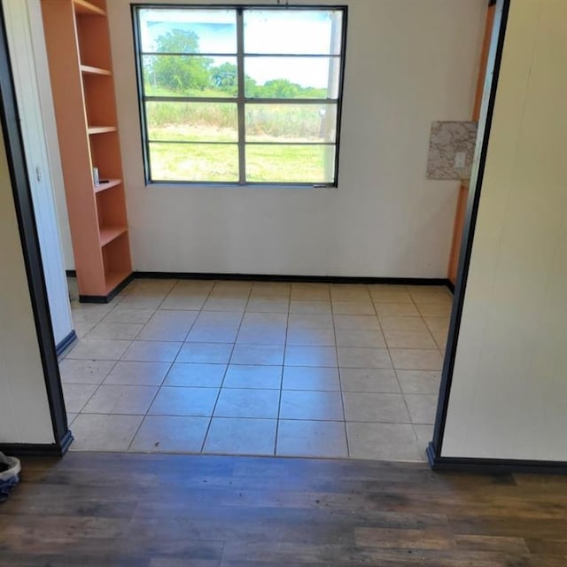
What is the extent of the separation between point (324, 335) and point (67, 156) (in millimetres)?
2247

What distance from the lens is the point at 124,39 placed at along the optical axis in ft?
12.0

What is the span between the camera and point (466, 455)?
6.56ft

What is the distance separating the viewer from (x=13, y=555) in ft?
5.29

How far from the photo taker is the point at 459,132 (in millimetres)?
3805

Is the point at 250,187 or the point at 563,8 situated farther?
the point at 250,187

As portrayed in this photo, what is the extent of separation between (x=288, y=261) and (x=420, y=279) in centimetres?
121

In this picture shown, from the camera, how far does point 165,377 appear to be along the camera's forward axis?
8.86ft

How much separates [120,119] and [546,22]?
3.29 metres

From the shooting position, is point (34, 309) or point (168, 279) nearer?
point (34, 309)

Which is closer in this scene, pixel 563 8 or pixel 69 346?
pixel 563 8

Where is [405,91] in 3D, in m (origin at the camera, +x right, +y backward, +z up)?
(0.97, -3.73, 1.53)

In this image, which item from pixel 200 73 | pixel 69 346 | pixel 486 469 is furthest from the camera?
pixel 200 73

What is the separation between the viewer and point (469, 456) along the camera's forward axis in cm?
200

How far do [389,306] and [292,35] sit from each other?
2.29m

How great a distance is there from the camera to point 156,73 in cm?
381

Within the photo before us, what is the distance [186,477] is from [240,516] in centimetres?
31

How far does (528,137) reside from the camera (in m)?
1.56

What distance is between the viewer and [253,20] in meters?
3.68

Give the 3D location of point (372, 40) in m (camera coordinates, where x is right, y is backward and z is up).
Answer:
(0.69, -3.62, 1.88)

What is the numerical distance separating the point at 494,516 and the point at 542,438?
410 mm

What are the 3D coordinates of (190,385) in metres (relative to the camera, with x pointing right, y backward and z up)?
(-0.52, -2.63, -0.57)

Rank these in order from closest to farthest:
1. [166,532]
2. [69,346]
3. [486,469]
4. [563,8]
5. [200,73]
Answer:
1. [563,8]
2. [166,532]
3. [486,469]
4. [69,346]
5. [200,73]
